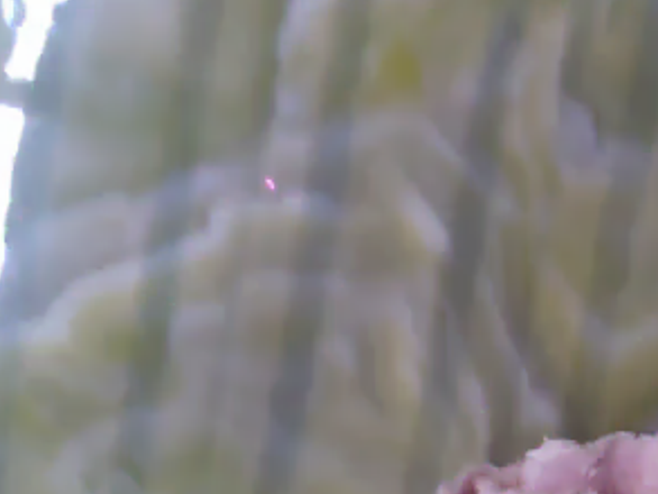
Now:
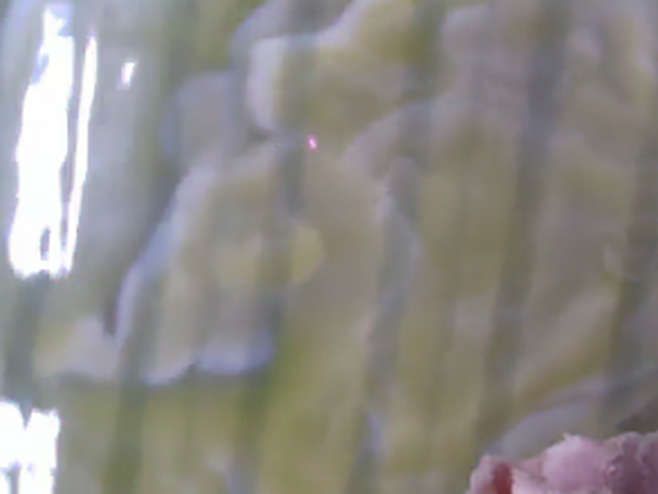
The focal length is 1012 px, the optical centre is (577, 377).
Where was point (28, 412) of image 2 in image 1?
out of view
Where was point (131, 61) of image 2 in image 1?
out of view
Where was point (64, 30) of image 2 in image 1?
out of view
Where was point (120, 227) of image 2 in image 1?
out of view
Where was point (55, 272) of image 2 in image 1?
out of view
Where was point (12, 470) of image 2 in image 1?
out of view
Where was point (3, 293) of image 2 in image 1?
out of view
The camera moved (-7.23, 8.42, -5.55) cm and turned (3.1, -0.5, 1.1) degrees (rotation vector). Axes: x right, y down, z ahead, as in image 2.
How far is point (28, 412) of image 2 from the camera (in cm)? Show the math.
Same point in image 1: out of view, so can't triangulate
Depth: about 34.1 cm
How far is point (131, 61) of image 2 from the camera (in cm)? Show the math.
Same point in image 1: out of view, so can't triangulate
Depth: about 33.2 cm
